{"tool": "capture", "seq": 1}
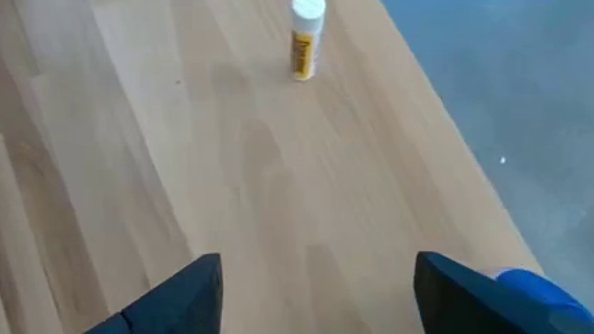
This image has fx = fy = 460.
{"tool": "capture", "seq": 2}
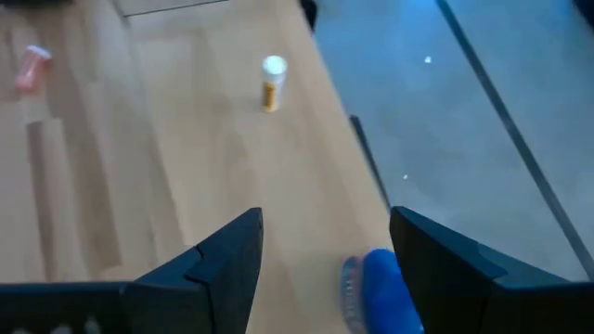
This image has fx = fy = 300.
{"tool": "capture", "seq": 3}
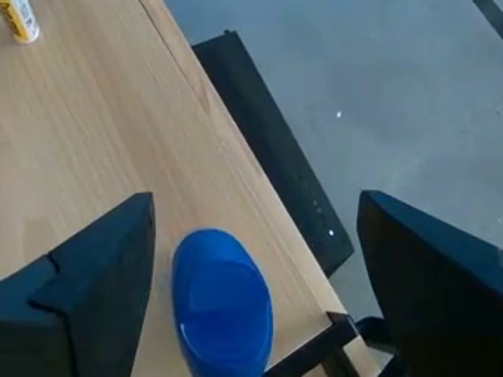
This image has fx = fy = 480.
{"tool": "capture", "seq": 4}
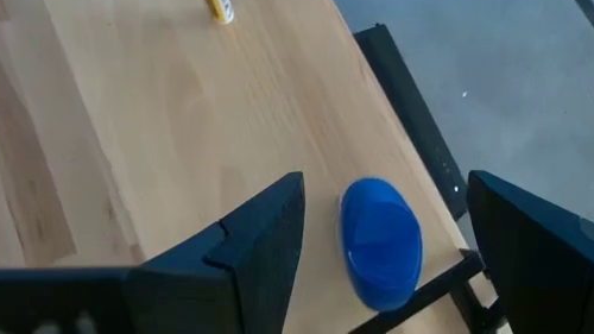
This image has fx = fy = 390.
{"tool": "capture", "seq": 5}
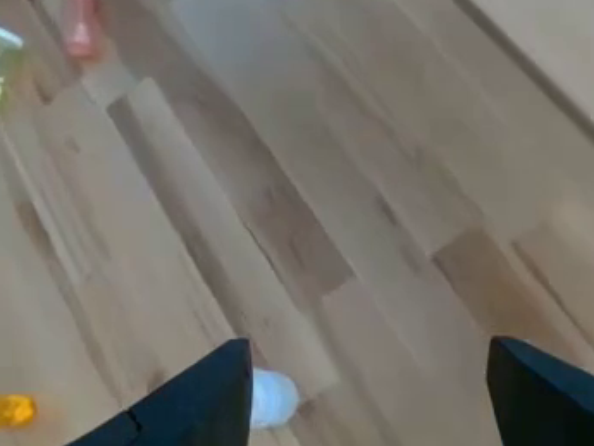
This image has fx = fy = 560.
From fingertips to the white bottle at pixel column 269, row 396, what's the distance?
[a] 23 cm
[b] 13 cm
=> [a] 23 cm
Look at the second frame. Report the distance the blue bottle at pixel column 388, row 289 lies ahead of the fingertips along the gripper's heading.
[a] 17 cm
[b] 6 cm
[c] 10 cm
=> [b] 6 cm
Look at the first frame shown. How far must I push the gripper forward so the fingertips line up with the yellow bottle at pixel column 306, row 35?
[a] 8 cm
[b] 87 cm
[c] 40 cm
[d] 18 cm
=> [d] 18 cm
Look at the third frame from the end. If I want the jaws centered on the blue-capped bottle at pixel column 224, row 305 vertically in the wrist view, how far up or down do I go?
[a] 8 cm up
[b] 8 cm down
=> [b] 8 cm down
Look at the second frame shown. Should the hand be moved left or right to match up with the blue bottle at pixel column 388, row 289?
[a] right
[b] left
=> [a] right
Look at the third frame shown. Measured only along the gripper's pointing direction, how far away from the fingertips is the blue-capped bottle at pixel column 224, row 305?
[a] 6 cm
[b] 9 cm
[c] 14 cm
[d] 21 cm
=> [a] 6 cm
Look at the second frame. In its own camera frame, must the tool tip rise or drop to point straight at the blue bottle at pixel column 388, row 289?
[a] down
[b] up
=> [a] down
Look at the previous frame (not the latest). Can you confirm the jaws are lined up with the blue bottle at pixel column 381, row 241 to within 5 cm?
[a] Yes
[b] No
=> [b] No
